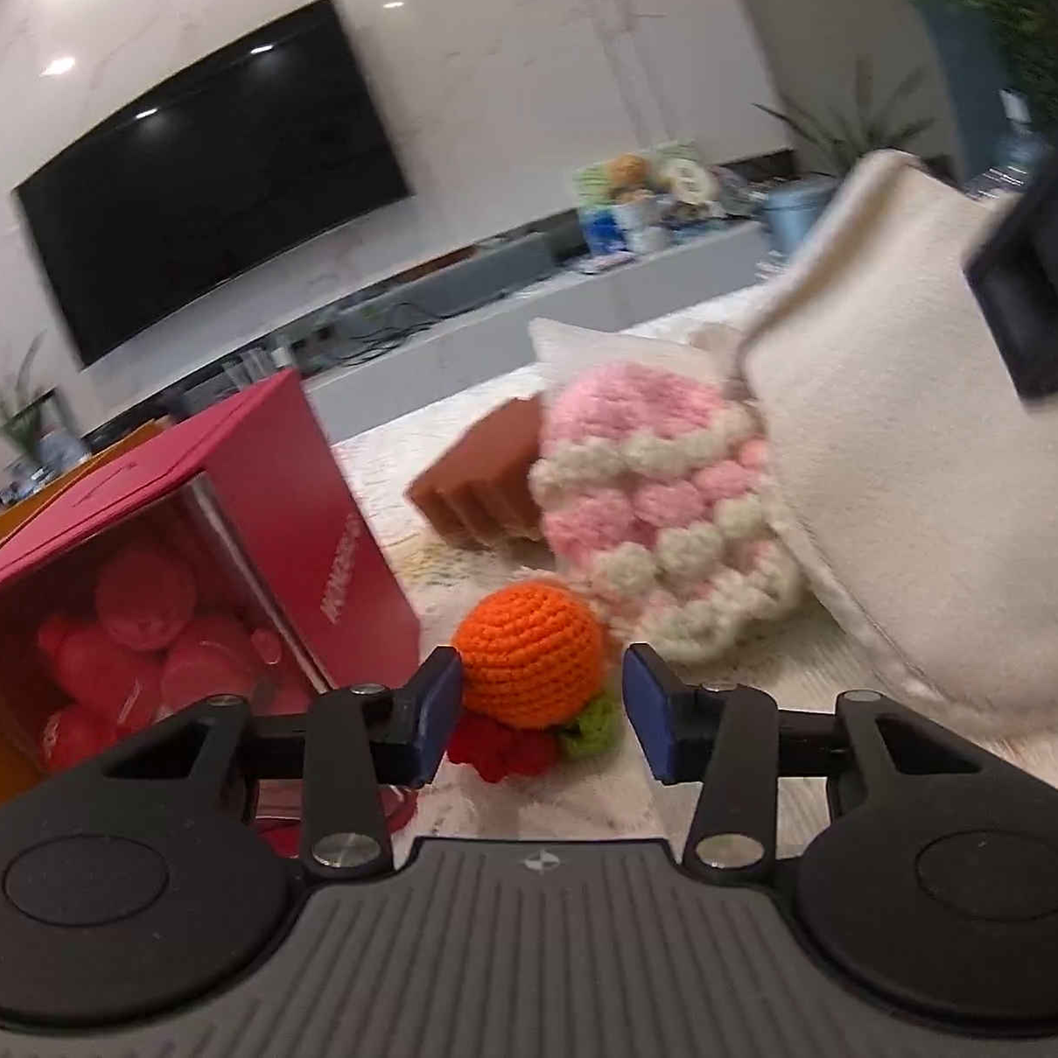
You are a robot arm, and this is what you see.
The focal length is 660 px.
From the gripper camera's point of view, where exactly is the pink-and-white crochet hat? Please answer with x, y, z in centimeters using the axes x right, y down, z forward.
(3.1, -0.9, 18.7)
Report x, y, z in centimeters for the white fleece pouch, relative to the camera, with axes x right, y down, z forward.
(11.4, 1.4, 13.1)
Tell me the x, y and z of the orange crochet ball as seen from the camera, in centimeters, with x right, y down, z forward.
(-0.2, 3.1, 14.4)
